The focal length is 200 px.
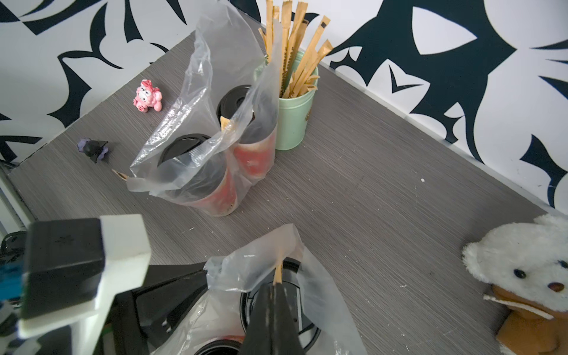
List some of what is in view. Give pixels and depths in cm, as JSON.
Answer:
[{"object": "holder", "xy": [293, 122], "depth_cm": 36.8}, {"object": "toy", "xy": [146, 97], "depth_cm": 46.5}, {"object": "cups", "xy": [254, 159], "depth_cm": 32.7}, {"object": "table", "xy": [384, 190], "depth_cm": 42.4}]

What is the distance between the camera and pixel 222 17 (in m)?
0.22

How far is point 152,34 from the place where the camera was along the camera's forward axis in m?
0.56

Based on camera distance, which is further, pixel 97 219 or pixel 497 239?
pixel 497 239

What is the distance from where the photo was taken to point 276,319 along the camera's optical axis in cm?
7.2

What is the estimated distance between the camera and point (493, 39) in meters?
0.33

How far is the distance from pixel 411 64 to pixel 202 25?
0.44 meters

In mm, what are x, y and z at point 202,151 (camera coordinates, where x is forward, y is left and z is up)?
(175, 63, 23)

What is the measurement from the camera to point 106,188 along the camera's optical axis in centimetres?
43.3

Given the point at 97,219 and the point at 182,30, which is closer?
the point at 97,219

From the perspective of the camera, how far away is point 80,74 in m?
0.49

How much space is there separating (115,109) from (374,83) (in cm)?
65.8

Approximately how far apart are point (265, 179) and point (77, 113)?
21.64 inches

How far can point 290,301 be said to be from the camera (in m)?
0.17

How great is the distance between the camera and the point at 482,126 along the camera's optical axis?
1.363ft

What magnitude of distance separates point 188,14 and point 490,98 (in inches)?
30.71

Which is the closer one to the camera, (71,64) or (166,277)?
(166,277)

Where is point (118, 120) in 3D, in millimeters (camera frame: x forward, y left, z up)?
(487, 379, 135)
